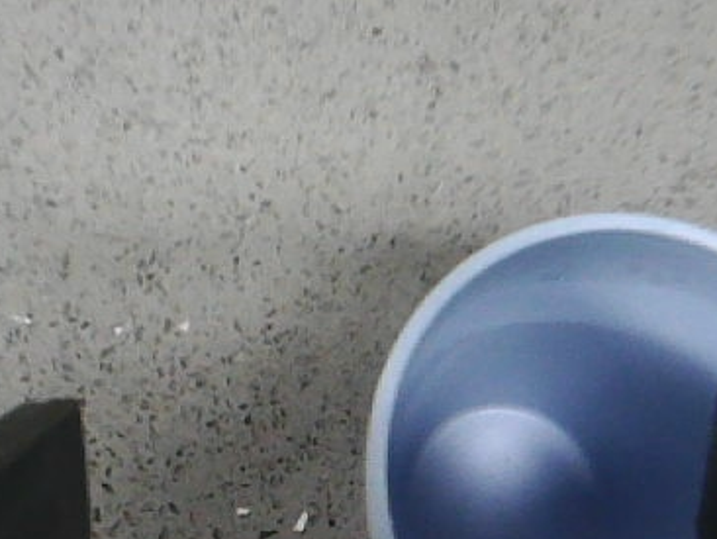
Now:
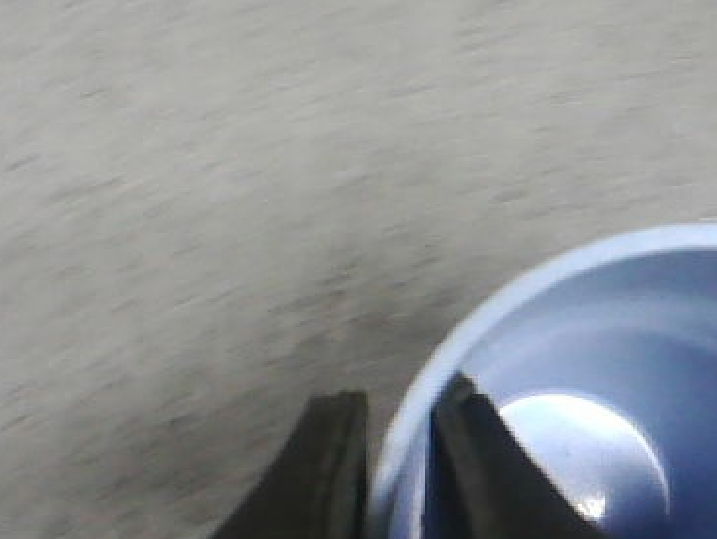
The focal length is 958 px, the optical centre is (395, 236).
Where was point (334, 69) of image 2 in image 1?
out of view
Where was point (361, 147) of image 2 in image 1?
out of view
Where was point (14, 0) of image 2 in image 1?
out of view
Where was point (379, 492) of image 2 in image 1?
on the gripper
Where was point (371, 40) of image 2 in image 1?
out of view
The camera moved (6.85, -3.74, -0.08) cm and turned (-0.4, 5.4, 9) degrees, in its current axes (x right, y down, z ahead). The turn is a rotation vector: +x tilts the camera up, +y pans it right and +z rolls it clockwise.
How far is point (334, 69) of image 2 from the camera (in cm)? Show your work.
In image 1: out of view, so can't triangulate
Estimated depth ≈ 29.4 cm
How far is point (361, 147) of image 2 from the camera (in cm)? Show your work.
In image 1: out of view, so can't triangulate
Estimated depth ≈ 28.7 cm
